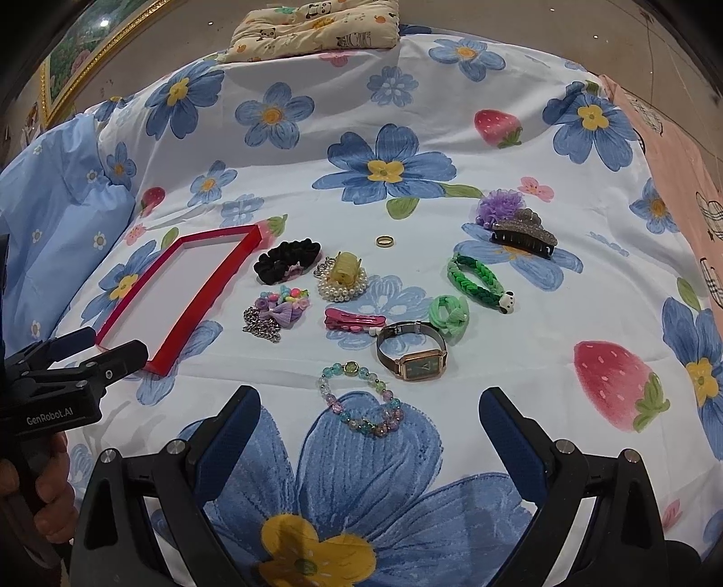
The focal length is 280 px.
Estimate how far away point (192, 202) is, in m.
0.547
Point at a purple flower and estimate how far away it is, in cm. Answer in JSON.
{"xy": [499, 206], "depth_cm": 35.6}
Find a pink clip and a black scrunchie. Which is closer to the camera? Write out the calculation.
Pink clip: pixel (353, 319), depth ≈ 26.4 cm
Black scrunchie: pixel (284, 259), depth ≈ 33.9 cm
Depths: 26.4 < 33.9
Closer to the camera: pink clip
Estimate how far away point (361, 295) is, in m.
0.299
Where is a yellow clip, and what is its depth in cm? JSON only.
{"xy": [343, 280], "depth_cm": 29.1}
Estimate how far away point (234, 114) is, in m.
0.466
